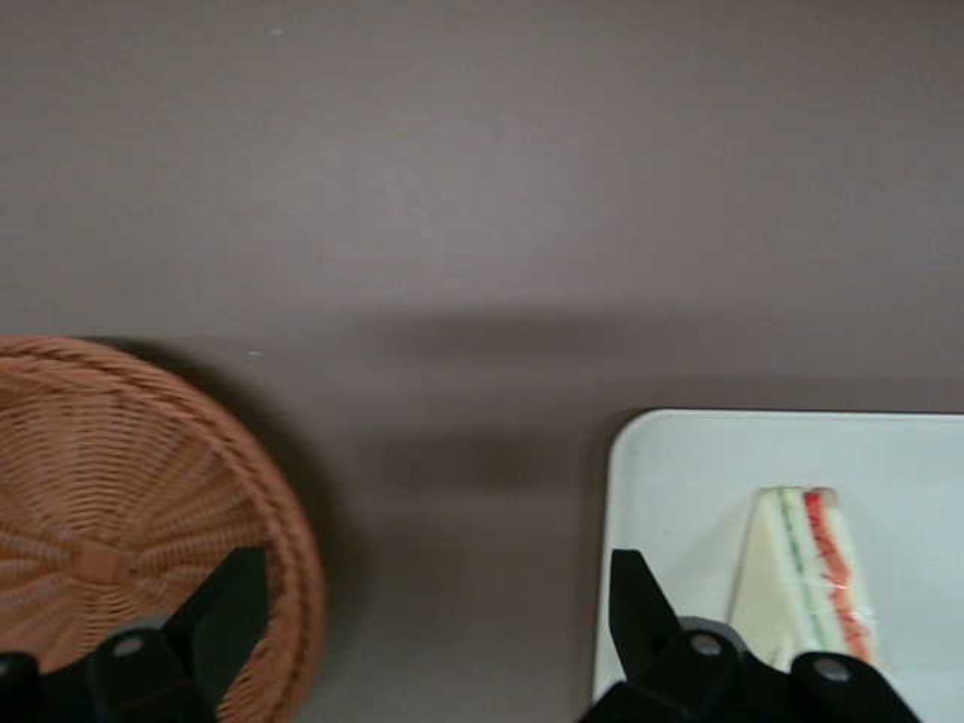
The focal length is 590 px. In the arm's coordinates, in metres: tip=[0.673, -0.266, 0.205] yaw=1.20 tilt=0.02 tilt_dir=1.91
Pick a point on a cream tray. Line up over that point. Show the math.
Cream tray: pixel (680, 481)
Going straight down, the gripper lands at: (460, 403)
Offset right in the image ~ 0.138 m
Offset up in the image ~ -0.052 m
Image right, in the arm's axes = (cos(yaw), sin(yaw)) = (cos(1.20), sin(1.20)) = (0.362, 0.932)
Image up, in the arm's axes = (-sin(yaw), cos(yaw)) = (-0.932, 0.362)
Move = offset right * image right + offset up * image up = 0.138 * (0.362, 0.932) + (-0.052) * (-0.932, 0.362) = (0.098, 0.110) m
New position = tip + move = (0.673, -0.266) + (0.098, 0.110) = (0.771, -0.156) m
Length of the move = sqrt(0.098**2 + 0.110**2) = 0.147 m
Already lined up (within 0.02 m)? 0.147 >= 0.02, so no
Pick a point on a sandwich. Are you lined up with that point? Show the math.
Sandwich: pixel (808, 582)
Going straight down, the gripper lands at: (460, 403)
Offset right in the image ~ 0.199 m
Offset up in the image ~ -0.098 m
Image right, in the arm's axes = (cos(yaw), sin(yaw)) = (cos(1.20), sin(1.20)) = (0.362, 0.932)
Image up, in the arm's axes = (-sin(yaw), cos(yaw)) = (-0.932, 0.362)
Move = offset right * image right + offset up * image up = 0.199 * (0.362, 0.932) + (-0.098) * (-0.932, 0.362) = (0.163, 0.150) m
New position = tip + move = (0.673, -0.266) + (0.163, 0.150) = (0.836, -0.116) m
Length of the move = sqrt(0.163**2 + 0.150**2) = 0.222 m
Lined up (within 0.02 m)? 0.222 >= 0.02, so no
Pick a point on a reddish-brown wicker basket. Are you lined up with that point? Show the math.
Reddish-brown wicker basket: pixel (104, 526)
Going straight down, the gripper lands at: (460, 403)
Offset right in the image ~ -0.223 m
Offset up in the image ~ -0.073 m
Image right, in the arm's axes = (cos(yaw), sin(yaw)) = (cos(1.20), sin(1.20)) = (0.362, 0.932)
Image up, in the arm's axes = (-sin(yaw), cos(yaw)) = (-0.932, 0.362)
Move = offset right * image right + offset up * image up = -0.223 * (0.362, 0.932) + (-0.073) * (-0.932, 0.362) = (-0.013, -0.234) m
New position = tip + move = (0.673, -0.266) + (-0.013, -0.234) = (0.660, -0.500) m
Length of the move = sqrt((-0.013)**2 + (-0.234)**2) = 0.234 m
Lined up (within 0.02 m)? 0.234 >= 0.02, so no
